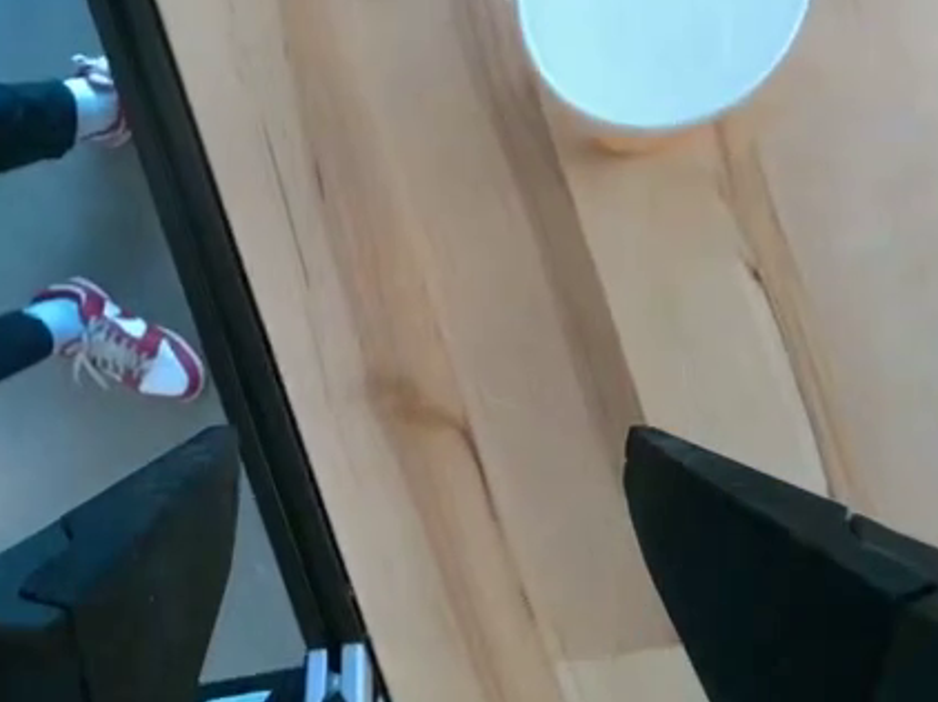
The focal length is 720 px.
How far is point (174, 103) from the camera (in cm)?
21.5
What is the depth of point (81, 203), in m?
1.19
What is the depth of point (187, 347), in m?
1.13
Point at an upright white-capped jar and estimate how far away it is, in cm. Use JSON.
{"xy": [667, 18], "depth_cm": 11.5}
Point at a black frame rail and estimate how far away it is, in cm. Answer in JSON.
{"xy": [205, 263], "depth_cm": 21.8}
